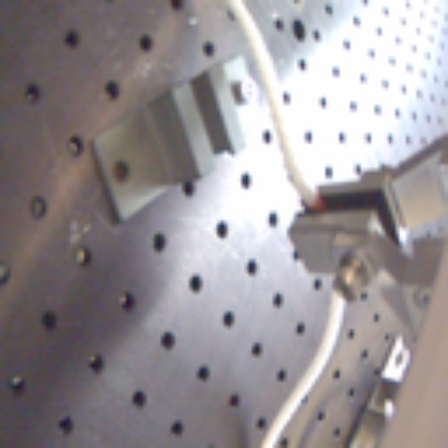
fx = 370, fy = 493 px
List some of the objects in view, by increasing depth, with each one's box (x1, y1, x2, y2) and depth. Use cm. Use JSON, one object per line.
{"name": "grey metal bracket", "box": [94, 56, 256, 220], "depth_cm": 14.4}
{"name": "grey metal block", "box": [94, 84, 214, 220], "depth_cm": 15.3}
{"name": "grey metal bracket", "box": [346, 336, 410, 448], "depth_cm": 25.9}

